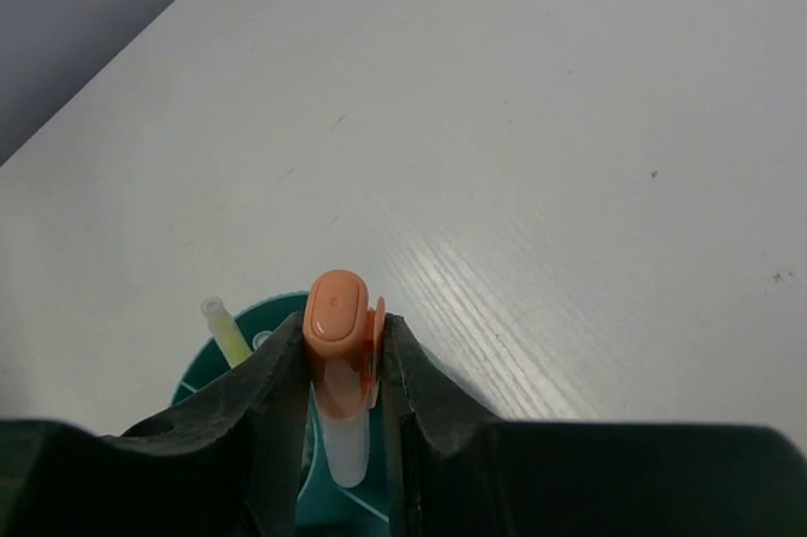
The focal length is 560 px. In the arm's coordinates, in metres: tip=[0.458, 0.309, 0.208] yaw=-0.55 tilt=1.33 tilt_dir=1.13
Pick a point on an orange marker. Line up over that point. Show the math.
Orange marker: pixel (344, 331)
Spot straight below the gripper: (345, 327)
Gap right in the picture ≈ 0.007 m
Gap up in the picture ≈ -0.005 m
Picture right, in the arm's axes = (cos(yaw), sin(yaw)) = (cos(-0.55), sin(-0.55)) = (0.853, -0.523)
Picture up, in the arm's axes = (-sin(yaw), cos(yaw)) = (0.523, 0.853)
Move = gap right × picture right + gap up × picture up = 0.007 × (0.853, -0.523) + (-0.005) × (0.523, 0.853) = (0.003, -0.008) m
New position = tip + move = (0.458, 0.309) + (0.003, -0.008) = (0.461, 0.301) m
Length of the move = √(0.003² + (-0.008)²) = 0.009 m
Already lined up (within 0.02 m)? 0.009 < 0.02, so yes
